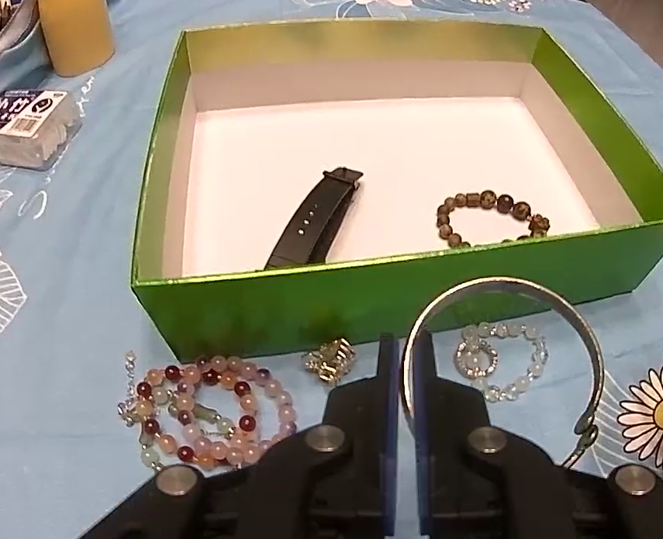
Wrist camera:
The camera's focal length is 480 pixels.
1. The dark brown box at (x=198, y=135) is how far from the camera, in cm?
not found
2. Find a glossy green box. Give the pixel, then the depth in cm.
(x=403, y=288), 20.2 centimeters
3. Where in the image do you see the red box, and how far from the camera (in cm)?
not in frame
